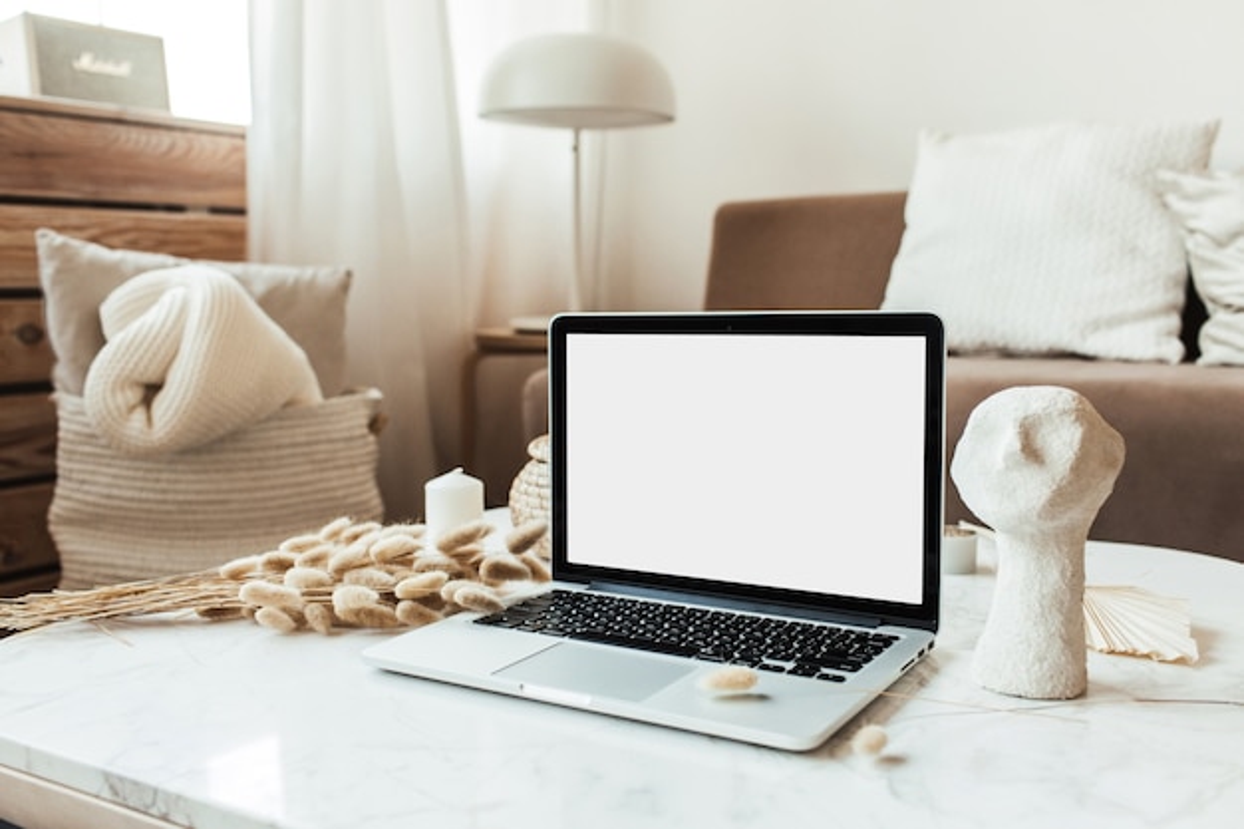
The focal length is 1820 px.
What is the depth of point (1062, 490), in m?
1.138
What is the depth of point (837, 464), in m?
1.273
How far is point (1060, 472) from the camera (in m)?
1.137
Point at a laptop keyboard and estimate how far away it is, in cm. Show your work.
Location: (698, 635)
Edges: (479, 619), (893, 643)
Span in the image = sqrt((893 - 479)^2 + (643 - 619)^2) = 415 px
True span ≈ 28.3 cm
Depth = focal length * true span / span in the image = 1820 * 28.3 / 415 = 124.1 cm
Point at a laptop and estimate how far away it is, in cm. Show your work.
Location: (726, 523)
Edges: (487, 690), (944, 360)
Span in the image = sqrt((944 - 487)^2 + (690 - 360)^2) = 564 px
True span ≈ 39.5 cm
Depth = focal length * true span / span in the image = 1820 * 39.5 / 564 = 127.5 cm
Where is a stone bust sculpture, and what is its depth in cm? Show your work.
Location: (1038, 529)
Edges: (1034, 696), (1038, 386)
Span in the image = sqrt((1038 - 1034)^2 + (696 - 386)^2) = 310 px
True span ≈ 19.7 cm
Depth = focal length * true span / span in the image = 1820 * 19.7 / 310 = 115.7 cm
